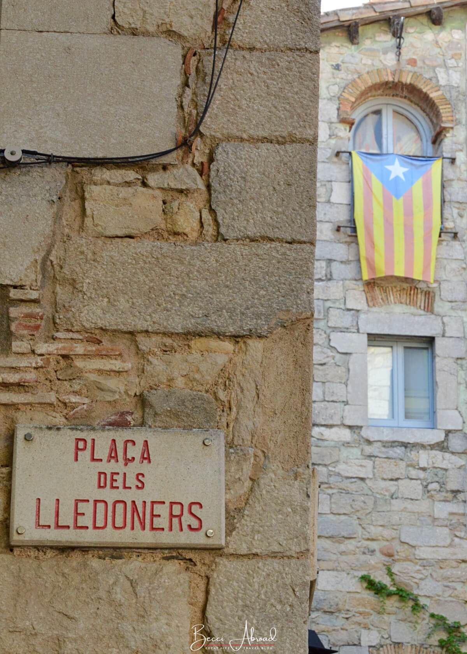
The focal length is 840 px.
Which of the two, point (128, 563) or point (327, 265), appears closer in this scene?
point (128, 563)

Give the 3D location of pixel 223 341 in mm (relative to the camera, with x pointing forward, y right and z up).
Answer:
(2363, -27, -39)

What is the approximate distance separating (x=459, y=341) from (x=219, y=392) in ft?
23.4

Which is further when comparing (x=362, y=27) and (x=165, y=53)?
(x=362, y=27)

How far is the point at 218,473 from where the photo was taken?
2240 mm

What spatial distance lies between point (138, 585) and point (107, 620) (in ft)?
0.38

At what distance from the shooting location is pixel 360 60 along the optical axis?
986 cm

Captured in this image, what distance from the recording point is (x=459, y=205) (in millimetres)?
9523

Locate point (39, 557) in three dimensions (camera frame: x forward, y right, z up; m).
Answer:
(2.19, -0.51, -0.60)

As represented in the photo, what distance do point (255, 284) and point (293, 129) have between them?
491 millimetres

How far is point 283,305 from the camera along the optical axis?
2373 millimetres

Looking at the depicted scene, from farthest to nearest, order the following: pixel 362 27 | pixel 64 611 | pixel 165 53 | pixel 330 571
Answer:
pixel 362 27, pixel 330 571, pixel 165 53, pixel 64 611

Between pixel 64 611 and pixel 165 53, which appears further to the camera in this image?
pixel 165 53

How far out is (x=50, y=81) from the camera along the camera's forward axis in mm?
2479

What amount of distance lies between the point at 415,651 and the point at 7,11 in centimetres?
752

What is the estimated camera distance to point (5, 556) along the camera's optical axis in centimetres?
218

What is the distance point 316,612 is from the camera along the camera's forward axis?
8273mm

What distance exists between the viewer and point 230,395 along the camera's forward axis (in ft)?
7.64

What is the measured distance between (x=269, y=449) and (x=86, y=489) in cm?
50

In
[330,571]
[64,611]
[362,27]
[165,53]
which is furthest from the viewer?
[362,27]

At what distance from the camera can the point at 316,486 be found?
250cm

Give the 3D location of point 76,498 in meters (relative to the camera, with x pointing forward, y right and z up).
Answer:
(2.19, -0.41, -0.45)

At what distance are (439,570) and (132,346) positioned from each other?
6978 millimetres
